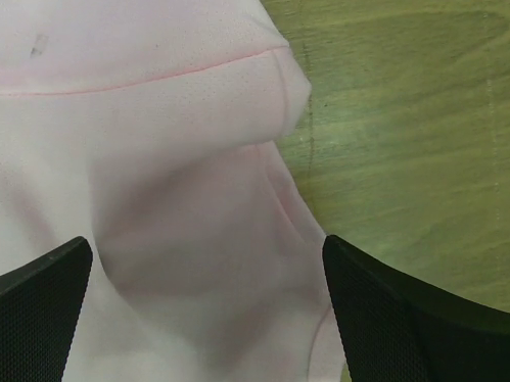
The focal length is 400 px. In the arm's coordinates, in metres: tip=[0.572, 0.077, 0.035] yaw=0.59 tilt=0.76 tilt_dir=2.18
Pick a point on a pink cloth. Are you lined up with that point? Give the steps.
Pink cloth: pixel (96, 92)
Where the gripper would land if lowered vertically: (205, 237)
Gap right in the picture: about -0.041 m
Gap up in the picture: about 0.057 m
Picture right, in the arm's axes = (cos(yaw), sin(yaw)) = (cos(0.59), sin(0.59)) = (0.831, 0.556)
Picture up, in the arm's axes = (-sin(yaw), cos(yaw)) = (-0.556, 0.831)
Move = gap right * picture right + gap up * picture up = -0.041 * (0.831, 0.556) + 0.057 * (-0.556, 0.831) = (-0.066, 0.025) m
Target = tip + move = (0.572, 0.077) + (-0.066, 0.025) = (0.506, 0.102) m
Distance to move = sqrt((-0.066)^2 + 0.025^2) = 0.071 m
Lined up (within 0.02 m)? 0.071 >= 0.02, so no
